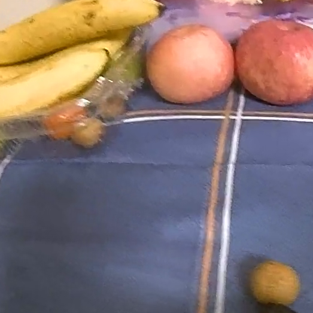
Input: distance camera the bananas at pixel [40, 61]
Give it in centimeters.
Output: 30.5
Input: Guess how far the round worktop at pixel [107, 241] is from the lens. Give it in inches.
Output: 9.3
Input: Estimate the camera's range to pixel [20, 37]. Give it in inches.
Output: 11.4
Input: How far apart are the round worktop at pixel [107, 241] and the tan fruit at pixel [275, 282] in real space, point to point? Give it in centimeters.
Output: 11.4
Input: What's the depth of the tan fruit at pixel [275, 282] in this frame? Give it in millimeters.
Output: 173
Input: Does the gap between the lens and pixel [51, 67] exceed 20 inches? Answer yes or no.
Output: no
